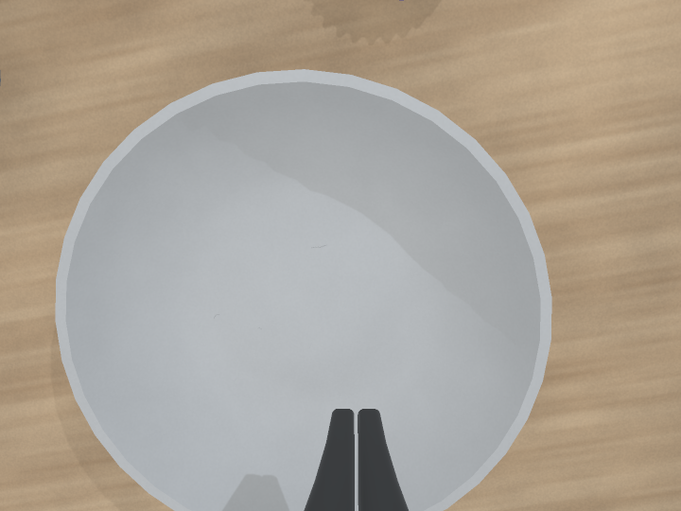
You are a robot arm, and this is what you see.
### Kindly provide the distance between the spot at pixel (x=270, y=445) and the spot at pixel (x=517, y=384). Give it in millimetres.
Approx. 82 millimetres

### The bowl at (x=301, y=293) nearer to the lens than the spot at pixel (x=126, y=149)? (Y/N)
N

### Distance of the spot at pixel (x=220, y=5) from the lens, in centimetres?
Approx. 15.6 centimetres

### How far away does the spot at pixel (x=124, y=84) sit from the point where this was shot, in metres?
Approx. 0.162 metres

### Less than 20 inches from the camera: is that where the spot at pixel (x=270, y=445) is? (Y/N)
Y

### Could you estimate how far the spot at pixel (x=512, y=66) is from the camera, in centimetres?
Approx. 15.7 centimetres

